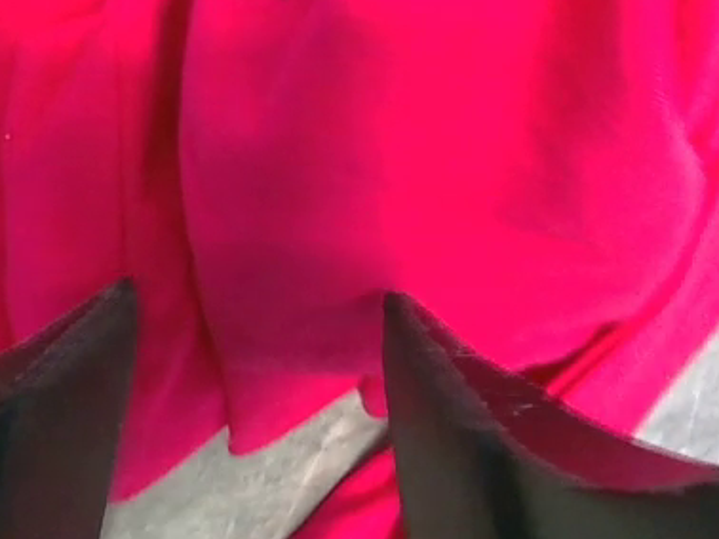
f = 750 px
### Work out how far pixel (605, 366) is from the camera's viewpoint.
8.4 in.

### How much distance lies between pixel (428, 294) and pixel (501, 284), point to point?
0.6 in.

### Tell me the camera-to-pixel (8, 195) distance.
5.8 in.

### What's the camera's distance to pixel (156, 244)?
5.8 in.

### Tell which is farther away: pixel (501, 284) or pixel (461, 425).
Pixel (501, 284).

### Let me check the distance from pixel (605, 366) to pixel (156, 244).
5.1 in.

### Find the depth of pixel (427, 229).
5.5 in.

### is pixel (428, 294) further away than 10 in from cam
No.

